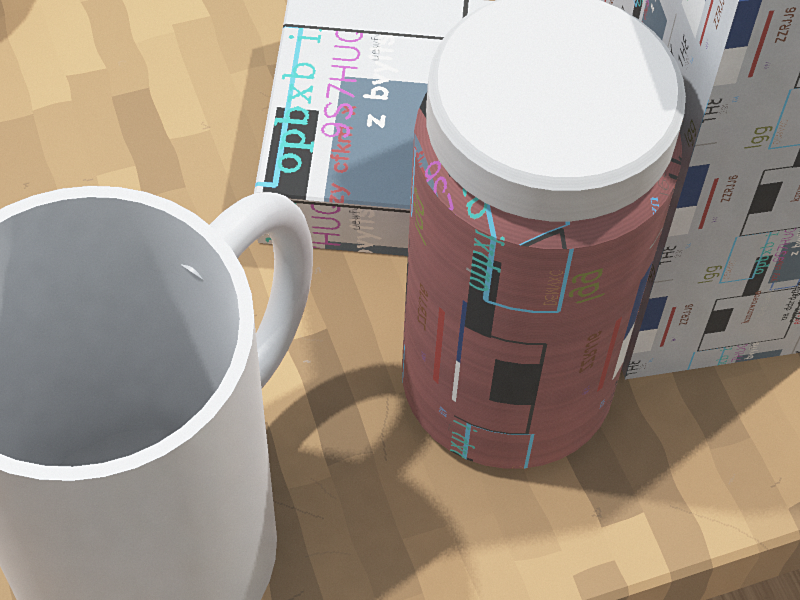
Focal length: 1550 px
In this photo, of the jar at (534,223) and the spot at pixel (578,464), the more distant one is the spot at pixel (578,464).
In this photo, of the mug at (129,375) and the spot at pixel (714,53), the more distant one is the mug at (129,375).
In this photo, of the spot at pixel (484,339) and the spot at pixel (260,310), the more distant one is the spot at pixel (260,310).
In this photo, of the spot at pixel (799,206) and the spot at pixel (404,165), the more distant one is the spot at pixel (404,165).
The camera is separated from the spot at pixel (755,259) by 40 cm.
